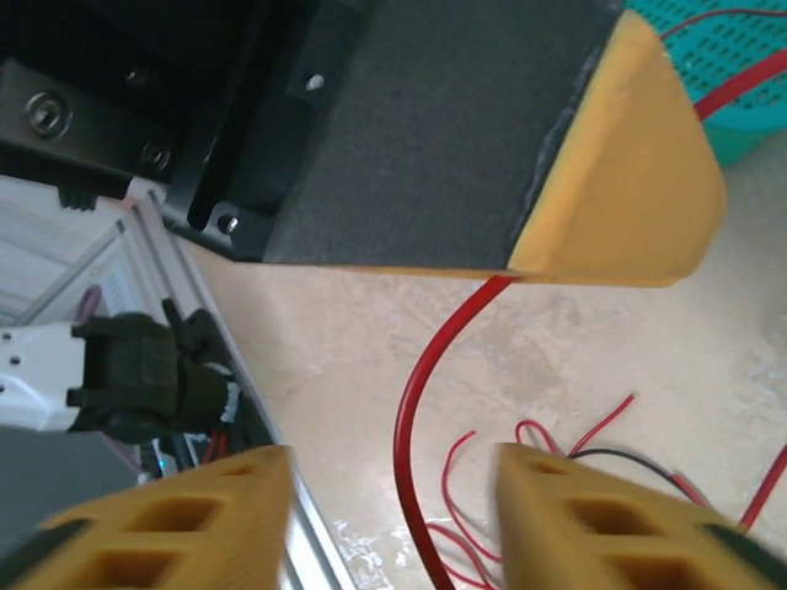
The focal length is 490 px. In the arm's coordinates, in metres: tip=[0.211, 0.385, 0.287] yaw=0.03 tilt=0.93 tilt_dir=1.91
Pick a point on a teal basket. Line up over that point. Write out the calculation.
Teal basket: pixel (715, 48)
Where the gripper would land: (551, 486)
Error right in the picture: about 0.162 m
Error up in the picture: about 0.314 m
Picture right, in the arm's axes = (cos(yaw), sin(yaw)) = (cos(0.03), sin(0.03)) = (1.000, 0.030)
Picture up, in the arm's axes = (-sin(yaw), cos(yaw)) = (-0.030, 1.000)
Move = error right * picture right + error up * picture up = 0.162 * (1.000, 0.030) + 0.314 * (-0.030, 1.000) = (0.153, 0.319) m
Target = tip + move = (0.211, 0.385) + (0.153, 0.319) = (0.364, 0.704) m
Distance to move = sqrt(0.153^2 + 0.319^2) = 0.354 m
Lined up before moving (within 0.02 m)? 0.354 >= 0.02, so no
